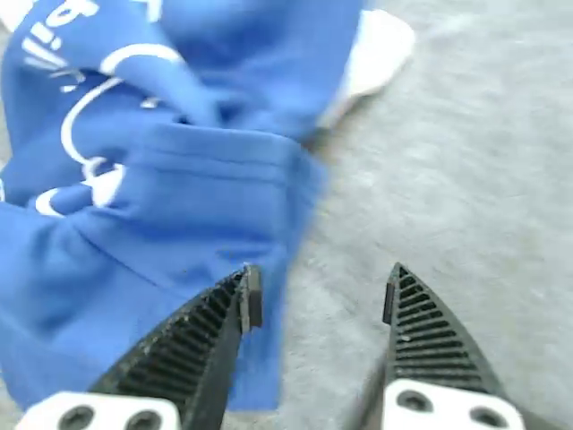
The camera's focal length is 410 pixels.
distance from camera to the white cloth at (376, 46)? Tell me briefly. -> Maybe 18.5 centimetres.
Give the depth of pixel (325, 74) relative to the camera. Answer in a sentence. -> I'd say 17.7 centimetres.
How much distance separates the camera from pixel (24, 57)? Answer in a sentence. -> The depth is 17.2 centimetres.
For this image, determine the depth of pixel (476, 30). Tell me briefly. -> 20.1 centimetres.
Which of pixel (240, 81) and pixel (131, 387) is at the greater distance from the camera? Answer in a sentence. -> Pixel (240, 81) lies farther out.
Report the point-to-point distance between pixel (354, 126) and the white cloth at (376, 46). Answer in a sentence. -> They're about 3.8 centimetres apart.
